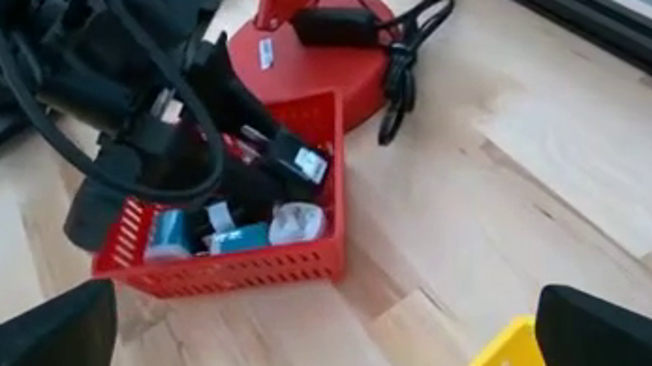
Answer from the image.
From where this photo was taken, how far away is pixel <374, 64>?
roughly 423 millimetres
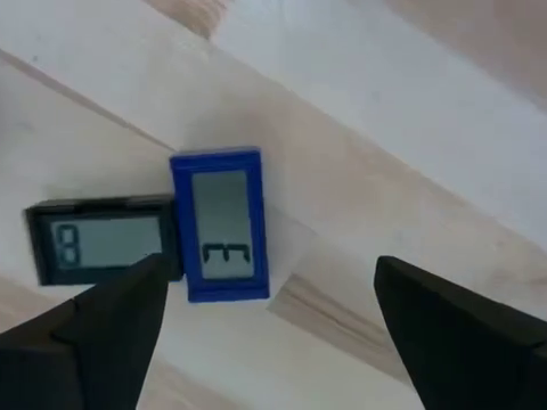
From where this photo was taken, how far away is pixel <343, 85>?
roughly 149 millimetres
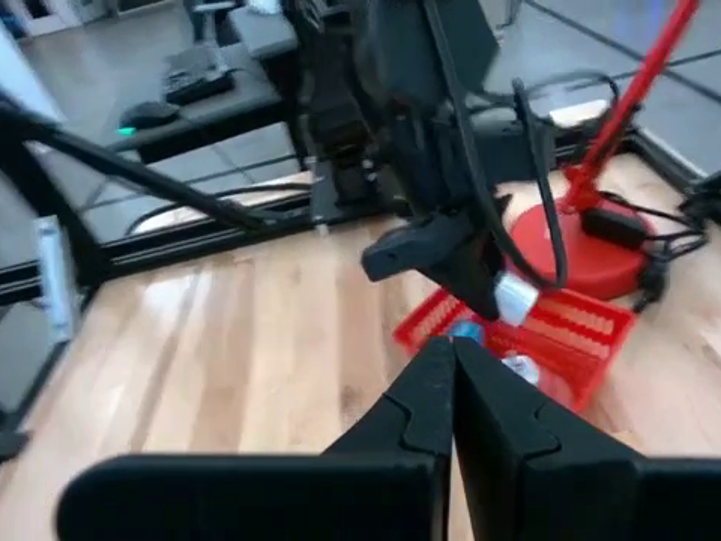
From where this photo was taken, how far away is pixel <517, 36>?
roughly 3813 millimetres
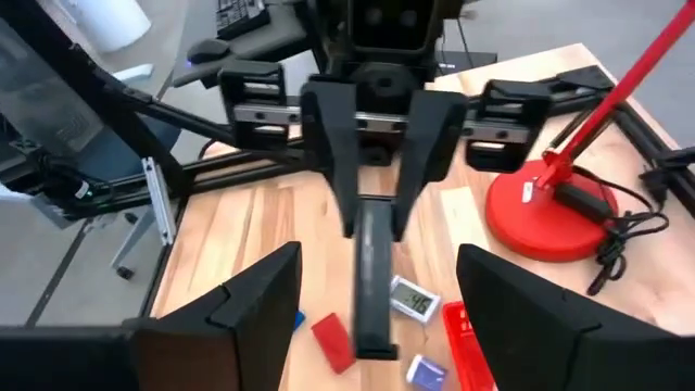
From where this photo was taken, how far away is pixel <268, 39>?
roughly 865 millimetres
